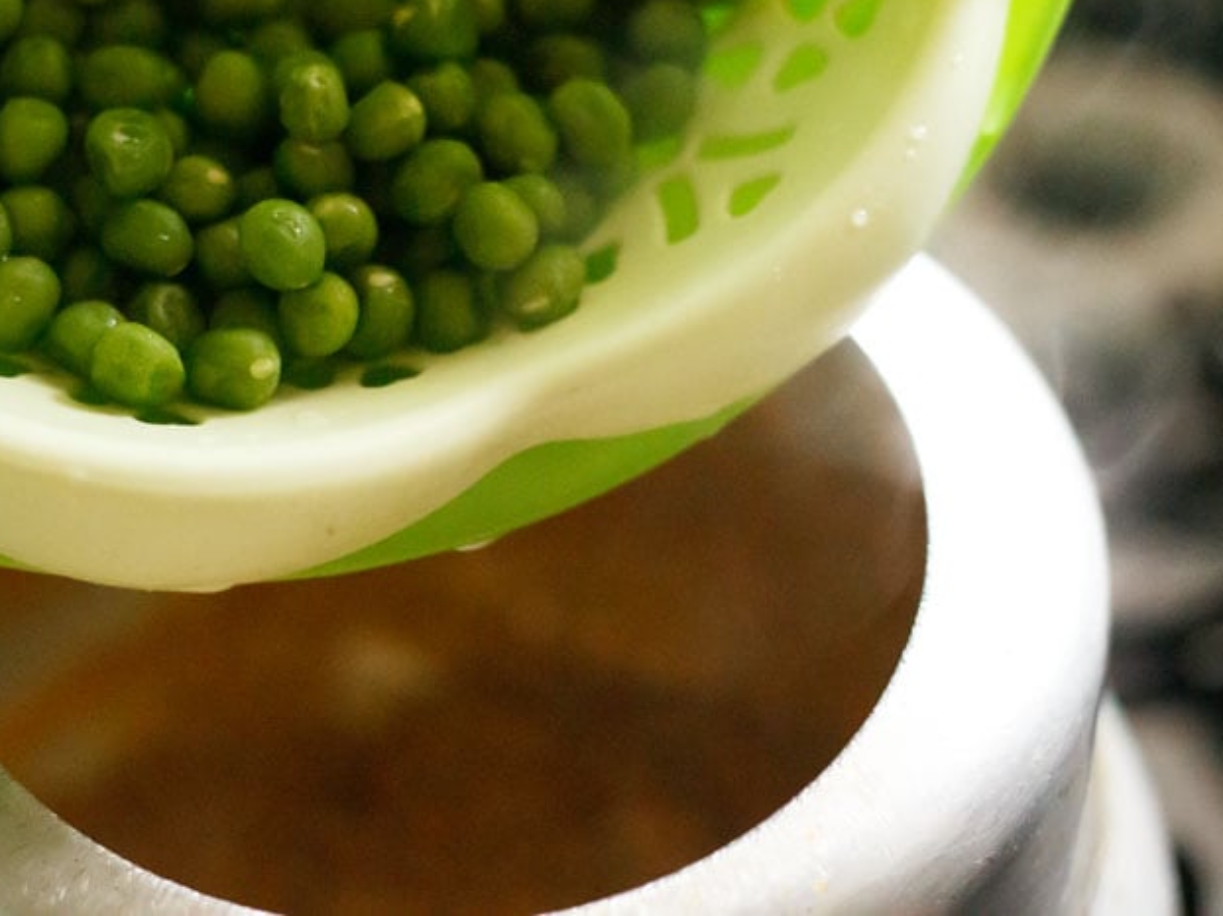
The single pea at column 128, row 77 — how long is it in centimetres?

1.1 centimeters

